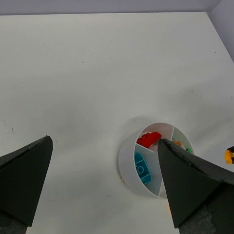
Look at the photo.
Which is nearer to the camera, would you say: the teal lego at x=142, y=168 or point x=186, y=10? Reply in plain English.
Closer: the teal lego at x=142, y=168
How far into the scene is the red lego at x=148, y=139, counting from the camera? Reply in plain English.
40.8 cm or so.
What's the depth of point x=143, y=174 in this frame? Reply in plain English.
37.2 cm or so.
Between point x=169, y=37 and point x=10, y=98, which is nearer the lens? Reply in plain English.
Point x=10, y=98 is closer.
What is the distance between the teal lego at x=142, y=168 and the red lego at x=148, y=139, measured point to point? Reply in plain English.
Around 6.5 cm, point to point.
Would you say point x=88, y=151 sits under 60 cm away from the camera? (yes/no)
Yes.
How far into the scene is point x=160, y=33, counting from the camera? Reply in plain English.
I'd say 62.5 cm.
